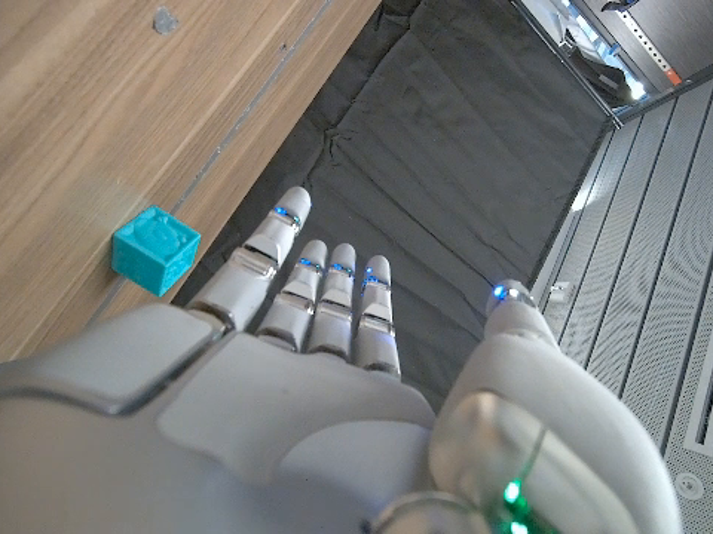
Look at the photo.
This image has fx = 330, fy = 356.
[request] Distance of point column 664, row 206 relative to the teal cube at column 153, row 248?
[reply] 86.7 inches
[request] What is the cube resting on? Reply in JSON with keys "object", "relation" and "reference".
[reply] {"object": "cube", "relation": "on", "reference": "wooden surface"}
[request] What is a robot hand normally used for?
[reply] It is used for grasping and handling objects.
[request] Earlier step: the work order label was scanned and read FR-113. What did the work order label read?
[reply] The work order label read FR-113.
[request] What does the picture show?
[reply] A silvery-white robot hand reaches out beside a wooden surface with a teal cube on it, with dark fabric and perforated metal panels beyond.
